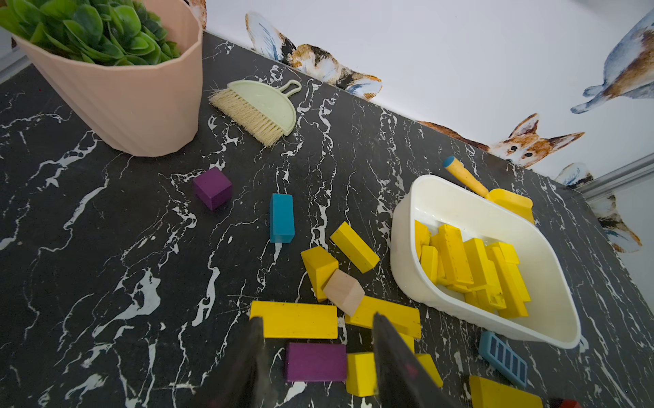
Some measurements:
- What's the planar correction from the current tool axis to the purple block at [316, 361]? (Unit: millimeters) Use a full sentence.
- The in-plane displacement from the gripper axis to the purple block at [316, 361] amounts to 3 mm left and 139 mm down.
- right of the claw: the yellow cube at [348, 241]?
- yes
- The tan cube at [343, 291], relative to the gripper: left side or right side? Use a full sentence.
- From the hand's current position, the tan cube at [343, 291] is to the right.
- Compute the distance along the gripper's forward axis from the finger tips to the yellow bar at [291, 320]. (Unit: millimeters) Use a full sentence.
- The remaining forward travel before the fingers are even with the yellow bar at [291, 320] is 89 mm.
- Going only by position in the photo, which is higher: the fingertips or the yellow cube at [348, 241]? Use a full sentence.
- The yellow cube at [348, 241] is higher in the photo.
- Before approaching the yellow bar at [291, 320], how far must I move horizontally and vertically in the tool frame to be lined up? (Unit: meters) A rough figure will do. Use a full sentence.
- The in-plane displacement from the gripper axis to the yellow bar at [291, 320] amounts to 0.03 m left and 0.12 m down.
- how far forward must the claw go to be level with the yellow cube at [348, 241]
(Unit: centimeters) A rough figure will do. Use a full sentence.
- Moving straight along its axis, the tool tip reaches the level of the yellow cube at [348, 241] after 16 cm.
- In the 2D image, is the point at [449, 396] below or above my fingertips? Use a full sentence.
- The point at [449, 396] appears below the fingertips in the 2D image.
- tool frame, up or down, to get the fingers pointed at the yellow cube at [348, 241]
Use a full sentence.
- For pointing at the yellow cube at [348, 241], the required vertical shift in gripper coordinates is down.
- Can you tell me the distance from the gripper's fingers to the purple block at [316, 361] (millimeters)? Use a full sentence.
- Right now, the purple block at [316, 361] is 154 mm from the gripper tips.
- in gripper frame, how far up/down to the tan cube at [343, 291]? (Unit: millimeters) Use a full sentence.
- The TCP, moving up or down in the tool frame to center on the tan cube at [343, 291], needs to go 98 mm down.
